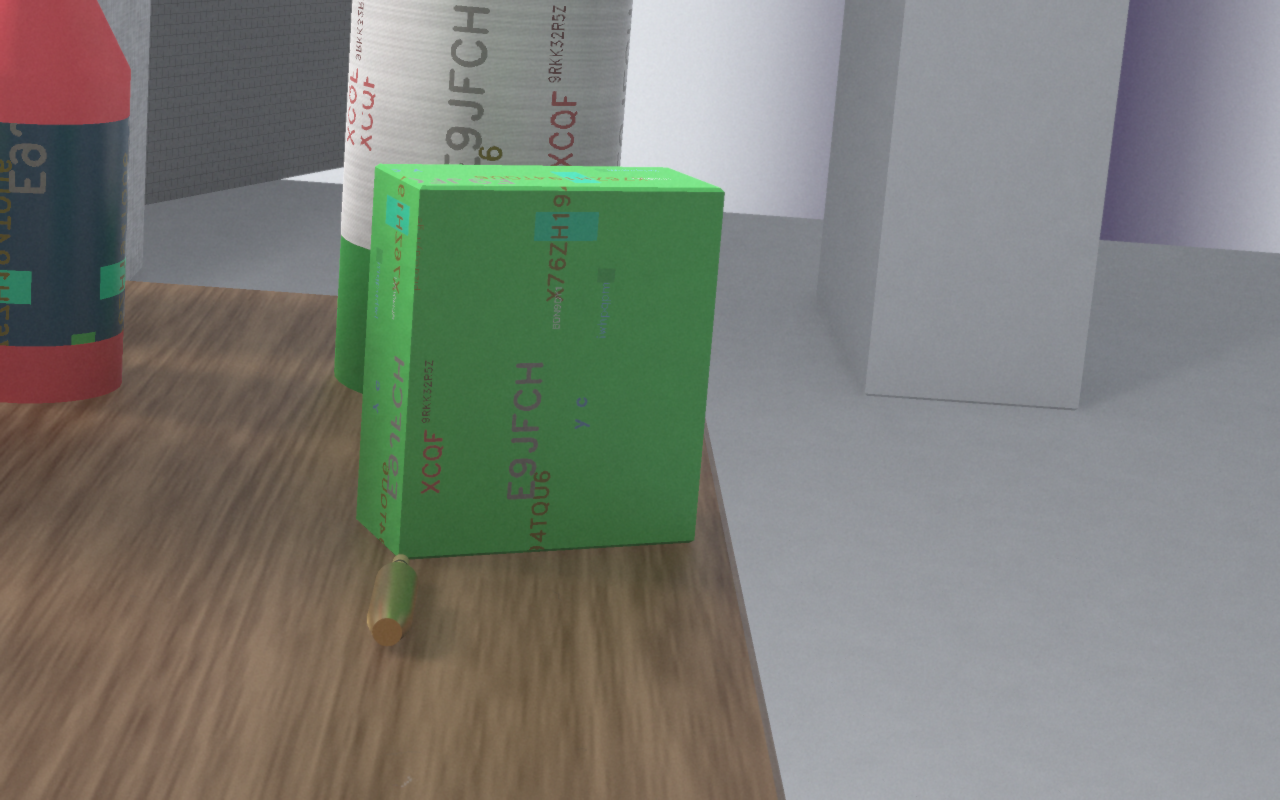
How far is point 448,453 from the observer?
1.703ft

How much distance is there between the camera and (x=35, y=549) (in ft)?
1.670

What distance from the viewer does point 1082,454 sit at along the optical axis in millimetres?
3250

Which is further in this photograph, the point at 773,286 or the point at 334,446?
the point at 773,286

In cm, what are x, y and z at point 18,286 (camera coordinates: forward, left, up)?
(61.5, 15.8, 2.9)

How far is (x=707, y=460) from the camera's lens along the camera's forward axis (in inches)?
24.48

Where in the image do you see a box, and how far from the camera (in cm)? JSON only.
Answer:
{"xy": [536, 357], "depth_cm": 52.2}

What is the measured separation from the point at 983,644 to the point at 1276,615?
38.2 centimetres

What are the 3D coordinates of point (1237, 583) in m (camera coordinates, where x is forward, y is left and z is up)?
(2.730, -0.672, -0.206)

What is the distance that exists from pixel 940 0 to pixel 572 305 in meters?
2.908

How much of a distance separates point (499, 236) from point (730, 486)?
2.453 metres

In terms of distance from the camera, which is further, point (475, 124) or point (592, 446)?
point (475, 124)

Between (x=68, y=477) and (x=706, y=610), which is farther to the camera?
(x=68, y=477)

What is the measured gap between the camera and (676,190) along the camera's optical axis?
52.6 cm

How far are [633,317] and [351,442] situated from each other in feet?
0.369

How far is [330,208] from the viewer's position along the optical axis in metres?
4.660

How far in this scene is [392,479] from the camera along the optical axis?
522 millimetres

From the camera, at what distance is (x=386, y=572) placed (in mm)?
486
